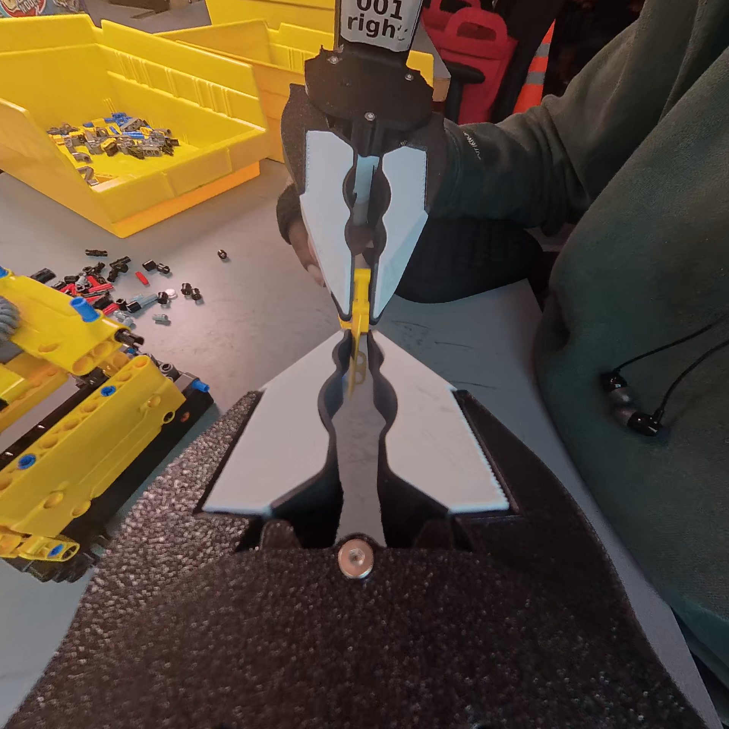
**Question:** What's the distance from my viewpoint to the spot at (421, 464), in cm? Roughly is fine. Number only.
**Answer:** 7

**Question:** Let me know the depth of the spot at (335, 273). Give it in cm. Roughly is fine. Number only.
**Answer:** 14

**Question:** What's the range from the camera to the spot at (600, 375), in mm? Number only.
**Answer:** 193

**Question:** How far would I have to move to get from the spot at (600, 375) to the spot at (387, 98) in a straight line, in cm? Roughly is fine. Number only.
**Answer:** 21

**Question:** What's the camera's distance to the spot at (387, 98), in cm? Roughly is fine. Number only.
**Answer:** 17

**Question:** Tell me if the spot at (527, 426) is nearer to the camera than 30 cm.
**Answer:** Yes.

